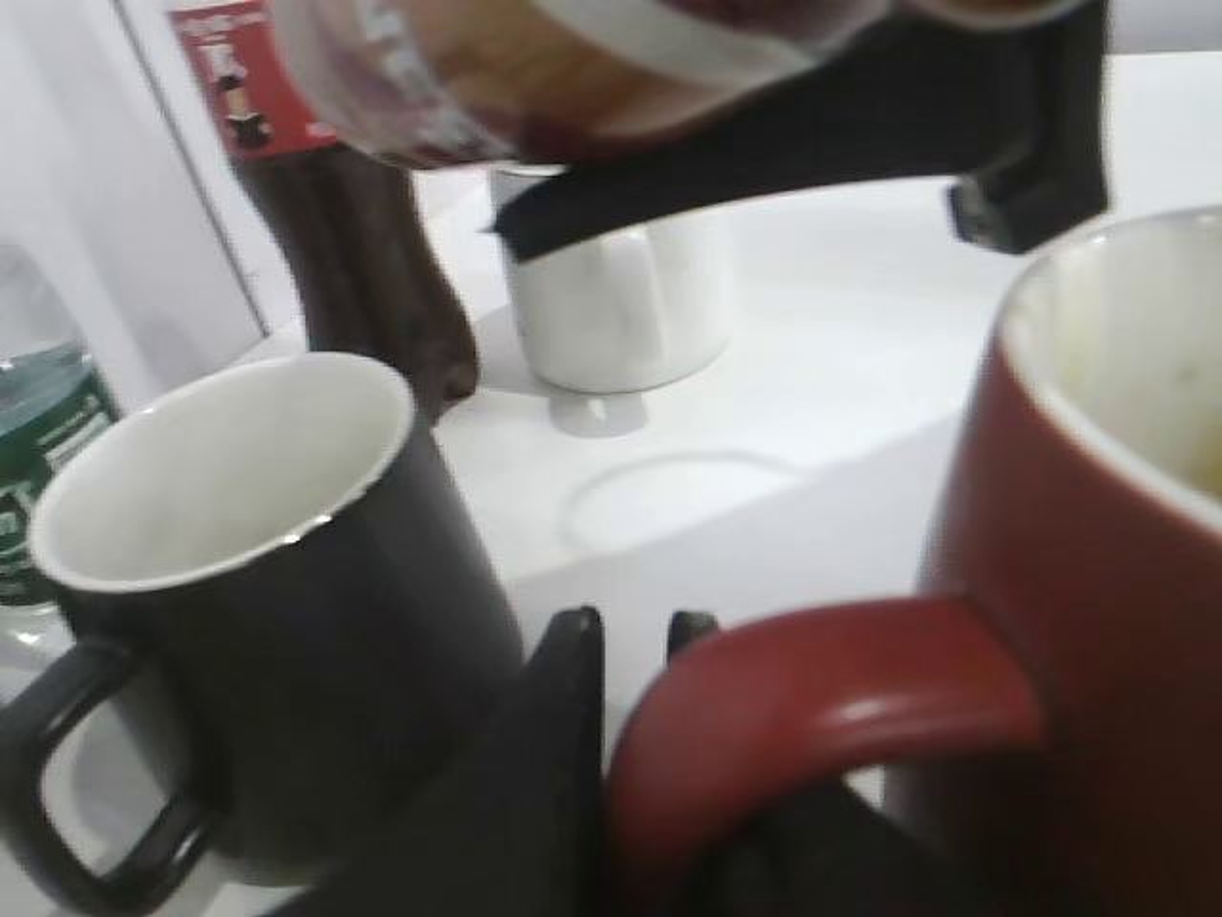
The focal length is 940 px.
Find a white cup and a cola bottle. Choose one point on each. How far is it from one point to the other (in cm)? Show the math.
White cup: pixel (613, 287), depth: about 31.7 cm
Cola bottle: pixel (344, 209), depth: about 31.3 cm
Difference in the image plane: about 9.3 cm
Depth difference = 31.7 - 31.3 = 0.4 cm
Straight-line distance = sqrt(difference in the image plane^2 + depth difference^2) = sqrt(9.3^2 + 0.4^2) = 9.3 cm
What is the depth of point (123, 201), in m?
0.384
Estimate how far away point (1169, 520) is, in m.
0.061
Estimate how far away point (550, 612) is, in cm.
26.5
